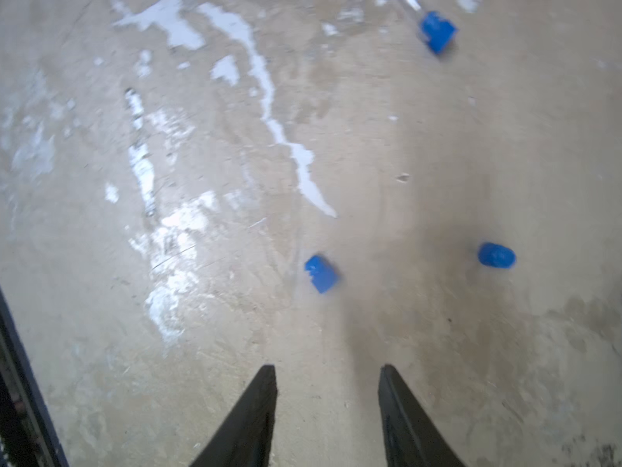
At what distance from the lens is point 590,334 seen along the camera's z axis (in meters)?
0.202

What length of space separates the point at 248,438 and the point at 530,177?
0.763 ft

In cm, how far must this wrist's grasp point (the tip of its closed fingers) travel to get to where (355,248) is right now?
9.5

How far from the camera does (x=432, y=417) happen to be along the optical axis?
0.193 meters

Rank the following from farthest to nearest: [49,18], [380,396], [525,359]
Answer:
1. [525,359]
2. [49,18]
3. [380,396]

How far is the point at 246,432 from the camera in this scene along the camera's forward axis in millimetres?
66

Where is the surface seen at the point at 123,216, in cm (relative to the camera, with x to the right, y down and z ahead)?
(-11.2, -1.0, 16.4)

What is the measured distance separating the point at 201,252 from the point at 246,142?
0.070m

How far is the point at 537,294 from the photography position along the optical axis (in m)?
0.194

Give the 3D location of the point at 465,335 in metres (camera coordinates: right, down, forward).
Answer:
(0.117, 0.071, 0.191)

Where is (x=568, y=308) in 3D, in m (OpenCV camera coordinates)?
(0.207, 0.056, 0.198)

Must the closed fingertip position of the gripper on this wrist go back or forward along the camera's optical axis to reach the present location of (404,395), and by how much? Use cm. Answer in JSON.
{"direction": "back", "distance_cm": 1.9}

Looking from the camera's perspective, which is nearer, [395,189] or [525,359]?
[395,189]

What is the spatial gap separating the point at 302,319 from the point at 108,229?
129 mm

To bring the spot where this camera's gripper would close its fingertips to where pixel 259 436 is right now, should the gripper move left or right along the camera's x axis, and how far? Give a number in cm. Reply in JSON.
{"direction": "left", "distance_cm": 2.1}

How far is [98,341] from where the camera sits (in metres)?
0.168

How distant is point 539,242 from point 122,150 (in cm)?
29.2

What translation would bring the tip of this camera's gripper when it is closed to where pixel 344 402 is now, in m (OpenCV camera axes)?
(0.018, 0.062, 0.091)

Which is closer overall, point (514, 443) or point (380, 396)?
point (380, 396)

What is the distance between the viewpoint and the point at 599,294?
19.9 centimetres

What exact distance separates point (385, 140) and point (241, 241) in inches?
4.49

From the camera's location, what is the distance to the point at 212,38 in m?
0.160

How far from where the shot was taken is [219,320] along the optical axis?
17.3cm

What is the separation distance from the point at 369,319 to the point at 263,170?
0.118 metres

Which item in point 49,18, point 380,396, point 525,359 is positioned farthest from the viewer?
point 525,359

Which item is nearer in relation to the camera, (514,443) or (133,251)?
(133,251)

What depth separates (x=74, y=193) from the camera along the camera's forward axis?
0.526ft
